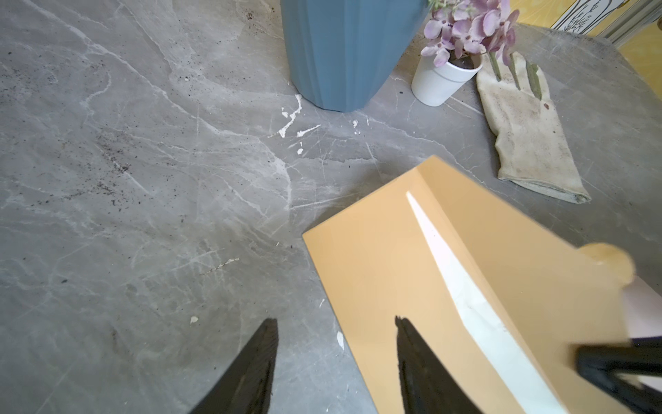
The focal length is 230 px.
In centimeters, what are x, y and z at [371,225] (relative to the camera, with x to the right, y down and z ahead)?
(3.7, 2.2, 21.9)

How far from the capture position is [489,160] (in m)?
0.288

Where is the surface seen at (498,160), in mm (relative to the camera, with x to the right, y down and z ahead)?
(208, -47, 290)

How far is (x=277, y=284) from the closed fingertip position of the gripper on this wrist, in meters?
0.097

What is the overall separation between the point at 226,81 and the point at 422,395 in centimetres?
28.5

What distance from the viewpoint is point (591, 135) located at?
1.188 feet

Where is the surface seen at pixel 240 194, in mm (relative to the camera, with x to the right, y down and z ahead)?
(-81, -5, 203)

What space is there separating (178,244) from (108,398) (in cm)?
9.0

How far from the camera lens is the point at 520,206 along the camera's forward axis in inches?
10.62

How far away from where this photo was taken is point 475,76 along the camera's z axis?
35.1cm

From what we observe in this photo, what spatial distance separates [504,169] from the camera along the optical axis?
0.899 ft

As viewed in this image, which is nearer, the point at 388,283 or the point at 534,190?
the point at 388,283

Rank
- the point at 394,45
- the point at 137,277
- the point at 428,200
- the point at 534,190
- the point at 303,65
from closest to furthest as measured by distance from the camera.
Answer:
the point at 137,277 < the point at 394,45 < the point at 303,65 < the point at 428,200 < the point at 534,190

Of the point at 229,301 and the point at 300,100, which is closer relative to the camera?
the point at 229,301

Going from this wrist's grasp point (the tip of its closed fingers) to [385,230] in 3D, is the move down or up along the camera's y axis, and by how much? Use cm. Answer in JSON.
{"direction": "up", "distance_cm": 2.3}

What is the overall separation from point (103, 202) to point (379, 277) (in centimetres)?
22.7

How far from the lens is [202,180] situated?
0.200 metres

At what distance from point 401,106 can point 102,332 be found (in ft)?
1.098

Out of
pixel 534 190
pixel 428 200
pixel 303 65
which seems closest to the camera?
pixel 303 65

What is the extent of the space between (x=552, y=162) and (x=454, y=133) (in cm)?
14.2

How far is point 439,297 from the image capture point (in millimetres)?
207

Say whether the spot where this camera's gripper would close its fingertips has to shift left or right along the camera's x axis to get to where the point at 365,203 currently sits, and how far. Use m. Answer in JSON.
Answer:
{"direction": "right", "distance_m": 0.031}

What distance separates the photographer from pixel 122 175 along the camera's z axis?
0.615 feet

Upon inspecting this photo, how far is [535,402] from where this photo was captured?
0.609 feet

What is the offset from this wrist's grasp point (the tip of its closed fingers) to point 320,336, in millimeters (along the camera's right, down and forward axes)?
(-10, 45, 79)

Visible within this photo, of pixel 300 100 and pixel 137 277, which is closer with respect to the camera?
pixel 137 277

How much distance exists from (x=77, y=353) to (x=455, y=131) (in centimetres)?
38.9
